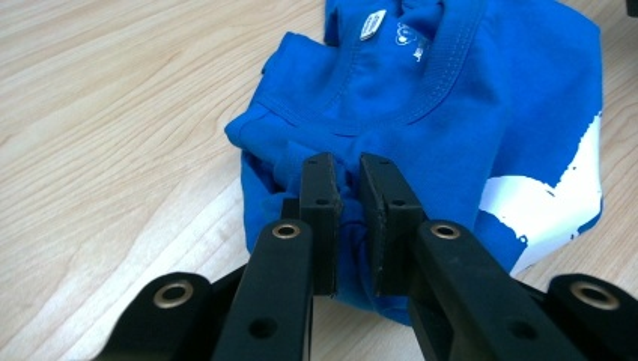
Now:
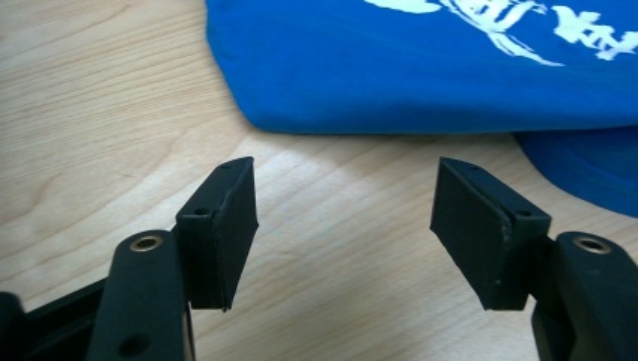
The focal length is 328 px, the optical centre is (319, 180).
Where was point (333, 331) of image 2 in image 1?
out of view
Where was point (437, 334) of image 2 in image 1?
out of view
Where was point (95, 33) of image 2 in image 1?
out of view
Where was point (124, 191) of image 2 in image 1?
[25, 323]
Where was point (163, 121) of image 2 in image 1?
[57, 241]
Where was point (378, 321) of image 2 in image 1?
out of view
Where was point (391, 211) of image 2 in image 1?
hidden
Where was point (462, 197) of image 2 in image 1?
on the gripper
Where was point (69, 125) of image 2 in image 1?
out of view
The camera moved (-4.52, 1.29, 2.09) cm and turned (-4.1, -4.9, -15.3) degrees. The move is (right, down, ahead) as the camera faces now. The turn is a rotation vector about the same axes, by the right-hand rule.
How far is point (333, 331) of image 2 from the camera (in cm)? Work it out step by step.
Same point in image 1: out of view, so can't triangulate
Depth ≈ 11.4 cm
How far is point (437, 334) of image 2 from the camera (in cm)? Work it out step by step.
Same point in image 1: out of view, so can't triangulate
Depth ≈ 11.5 cm
